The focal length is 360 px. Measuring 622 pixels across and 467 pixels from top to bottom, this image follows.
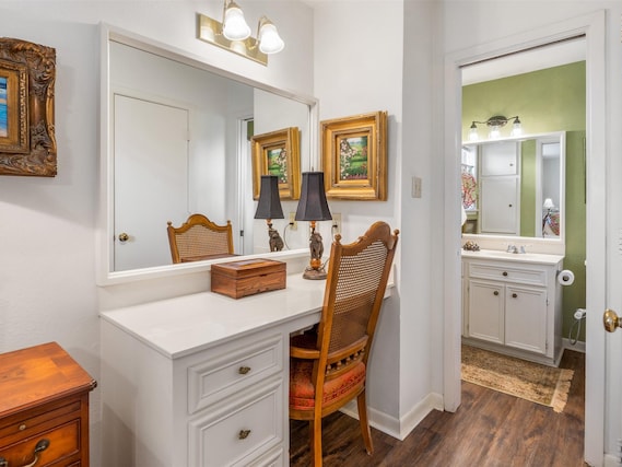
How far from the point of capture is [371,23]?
2086 mm

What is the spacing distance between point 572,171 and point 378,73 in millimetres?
2230

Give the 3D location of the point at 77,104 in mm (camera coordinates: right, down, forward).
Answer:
(-870, -480, 1363)

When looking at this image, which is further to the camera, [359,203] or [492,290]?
[492,290]

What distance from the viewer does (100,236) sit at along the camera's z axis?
1.42m

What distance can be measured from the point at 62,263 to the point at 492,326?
123 inches

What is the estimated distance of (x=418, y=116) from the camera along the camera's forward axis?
2122mm

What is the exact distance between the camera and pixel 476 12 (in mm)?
2130

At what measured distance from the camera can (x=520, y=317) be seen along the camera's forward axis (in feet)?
9.72

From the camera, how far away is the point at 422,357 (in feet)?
7.26

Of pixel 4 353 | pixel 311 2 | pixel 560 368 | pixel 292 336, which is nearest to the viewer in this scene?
pixel 4 353

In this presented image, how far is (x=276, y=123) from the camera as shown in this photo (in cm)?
219

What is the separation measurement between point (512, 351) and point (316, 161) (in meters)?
2.34

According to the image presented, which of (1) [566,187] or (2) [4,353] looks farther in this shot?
(1) [566,187]

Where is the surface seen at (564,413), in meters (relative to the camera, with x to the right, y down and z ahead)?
(1.55, 1.10, 2.21)

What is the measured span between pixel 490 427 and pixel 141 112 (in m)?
2.47

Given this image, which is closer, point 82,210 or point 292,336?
point 82,210

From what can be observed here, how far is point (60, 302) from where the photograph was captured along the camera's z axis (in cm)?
135

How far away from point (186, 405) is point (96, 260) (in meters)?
0.69

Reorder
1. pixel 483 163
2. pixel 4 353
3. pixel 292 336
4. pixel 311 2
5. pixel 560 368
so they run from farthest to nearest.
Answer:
1. pixel 483 163
2. pixel 560 368
3. pixel 311 2
4. pixel 292 336
5. pixel 4 353

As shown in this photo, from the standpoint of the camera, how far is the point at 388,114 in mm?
2027

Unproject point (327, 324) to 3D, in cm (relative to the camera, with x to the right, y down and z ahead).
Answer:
(7, 38, 151)

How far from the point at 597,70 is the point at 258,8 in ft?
5.78
